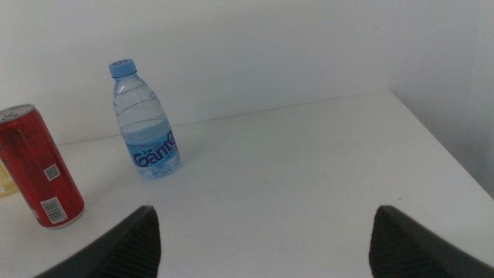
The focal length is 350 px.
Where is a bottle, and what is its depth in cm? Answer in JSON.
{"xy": [147, 132], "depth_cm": 47.1}
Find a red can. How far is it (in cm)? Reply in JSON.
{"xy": [29, 154], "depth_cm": 39.9}
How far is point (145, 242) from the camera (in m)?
0.105
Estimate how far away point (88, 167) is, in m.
0.575
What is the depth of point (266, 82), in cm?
62.2
